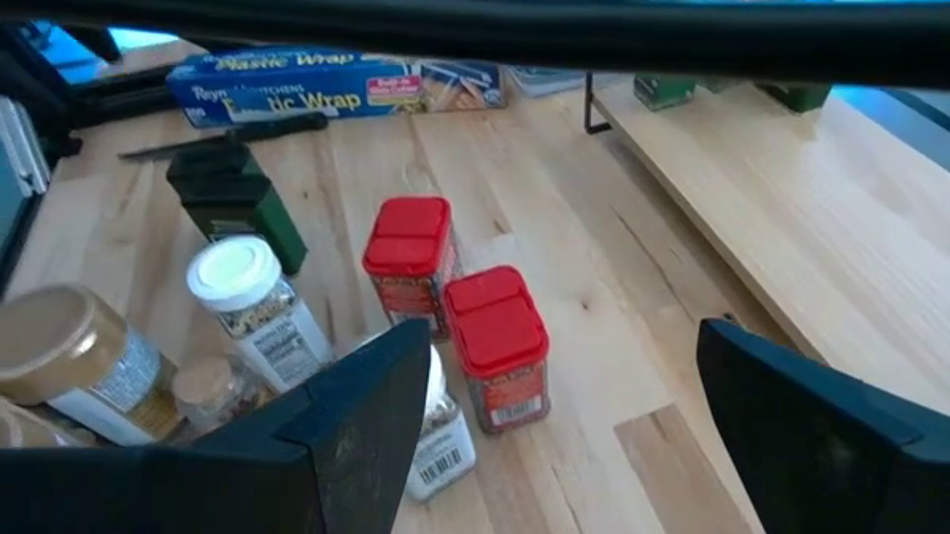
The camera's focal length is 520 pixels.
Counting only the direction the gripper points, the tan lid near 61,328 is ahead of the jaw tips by 125mm.
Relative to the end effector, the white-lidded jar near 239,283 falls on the left.
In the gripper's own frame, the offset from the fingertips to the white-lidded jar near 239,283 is 158mm to the left, 54mm down and 151mm forward.
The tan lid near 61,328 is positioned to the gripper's left.
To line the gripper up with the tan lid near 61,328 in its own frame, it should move 235mm to the left and 66mm down.
